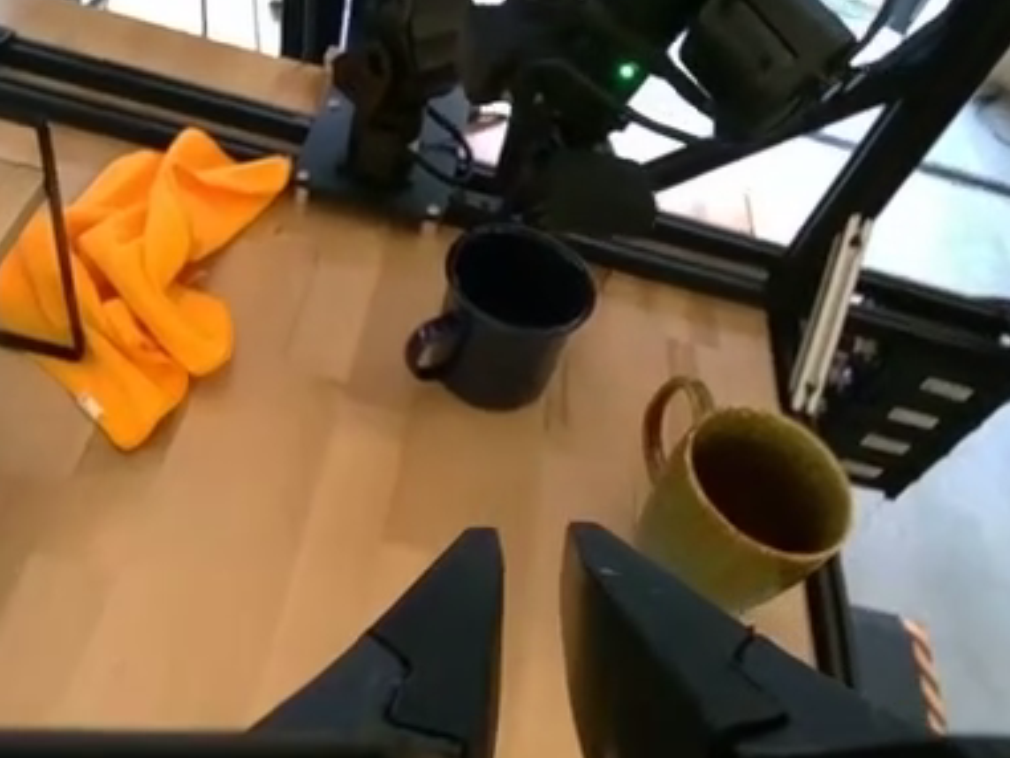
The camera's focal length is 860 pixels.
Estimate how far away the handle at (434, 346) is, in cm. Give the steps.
Real span ≈ 4.6 cm
Endpoints: (410, 371), (459, 322)
Span in the image = sqrt((459 - 410)^2 + (371 - 322)^2) = 69 px
Distance from the camera = focal length * real span / span in the image = 860 * 4.6 / 69 = 57.3 cm
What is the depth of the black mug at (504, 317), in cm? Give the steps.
Real span ≈ 8.2 cm
Endpoints: (448, 289), (562, 346)
Span in the image = sqrt((562 - 448)^2 + (346 - 289)^2) = 127 px
Distance from the camera = focal length * real span / span in the image = 860 * 8.2 / 127 = 55.5 cm
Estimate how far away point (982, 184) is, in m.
2.779
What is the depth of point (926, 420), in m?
0.789
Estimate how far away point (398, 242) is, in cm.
69.3
